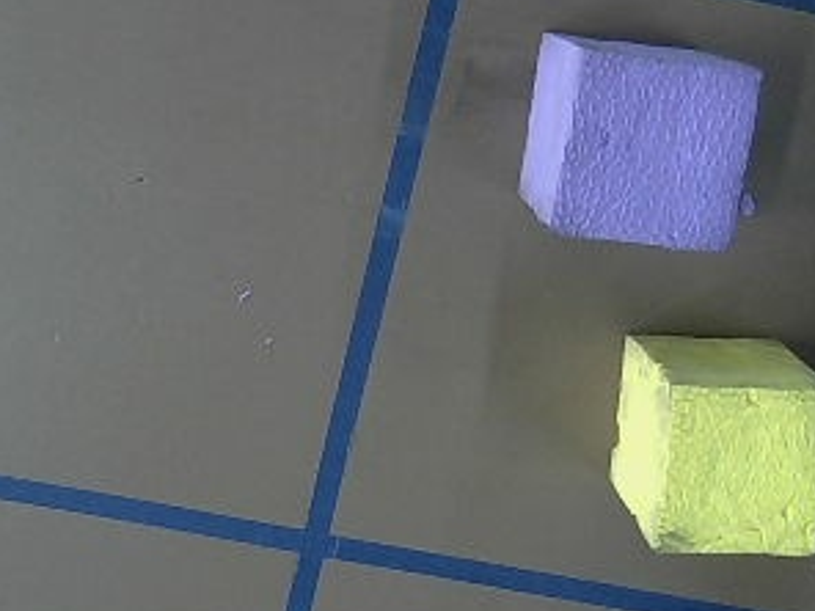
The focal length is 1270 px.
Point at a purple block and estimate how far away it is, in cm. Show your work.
Pixel: (637, 149)
Endpoints: (626, 241), (652, 48)
Size in the image = √((652 - 626)² + (241 - 48)²) = 195 px
True size ≈ 6.0 cm
Depth = focal length · true size / size in the image = 1270 · 6.0 / 195 = 39.1 cm
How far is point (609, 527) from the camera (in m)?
0.50
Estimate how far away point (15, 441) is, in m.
0.49
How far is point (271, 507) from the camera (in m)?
0.50
